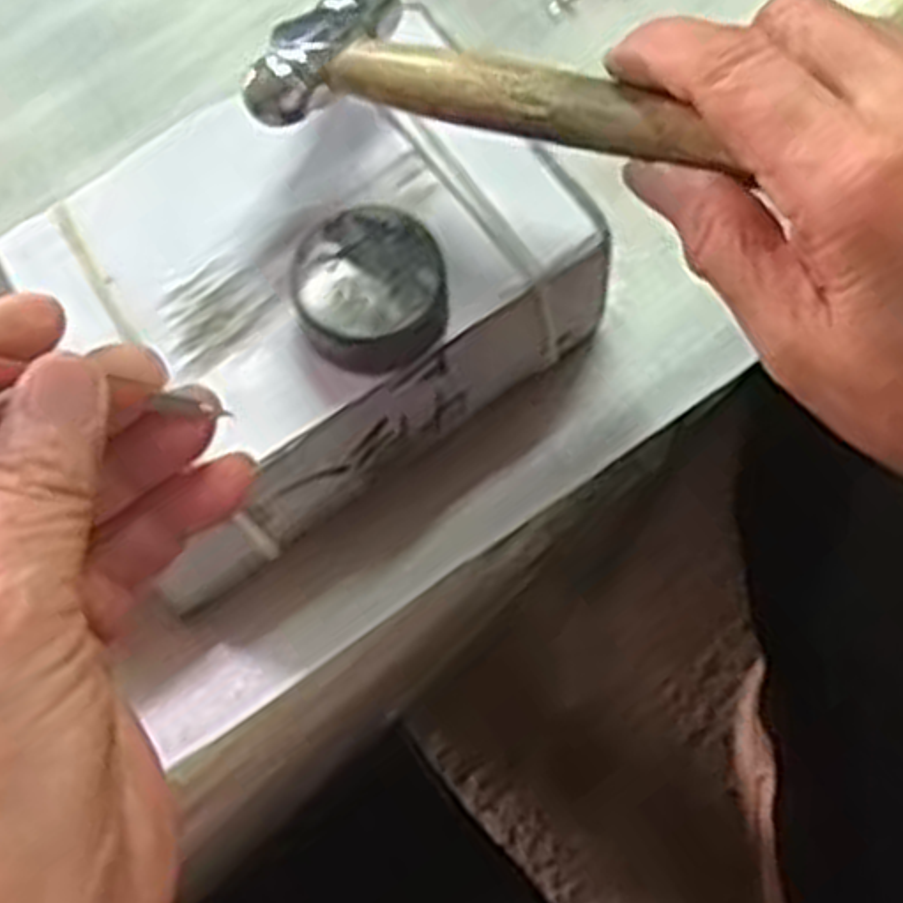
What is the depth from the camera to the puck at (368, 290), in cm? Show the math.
Edge pixels: (368, 204), (368, 376)
Actual span parallel to the image plane ≈ 4.3 cm
Apparent span = 376 - 204 = 172 px
Focal length ≈ 1410 px
Depth = focal length × actual span / apparent span = 1410 × 4.3 / 172 = 35.2 cm
